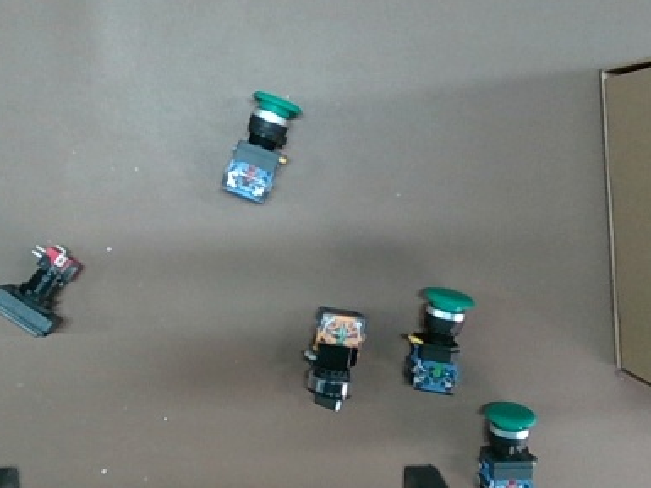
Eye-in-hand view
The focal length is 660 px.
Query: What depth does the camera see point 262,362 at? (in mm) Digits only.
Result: 522
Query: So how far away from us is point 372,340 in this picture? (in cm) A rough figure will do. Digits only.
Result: 53
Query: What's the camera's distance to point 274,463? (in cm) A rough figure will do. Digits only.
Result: 53
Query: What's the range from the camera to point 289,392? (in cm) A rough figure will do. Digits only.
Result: 53
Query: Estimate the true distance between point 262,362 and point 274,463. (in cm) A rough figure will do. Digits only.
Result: 9
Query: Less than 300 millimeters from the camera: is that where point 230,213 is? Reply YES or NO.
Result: NO
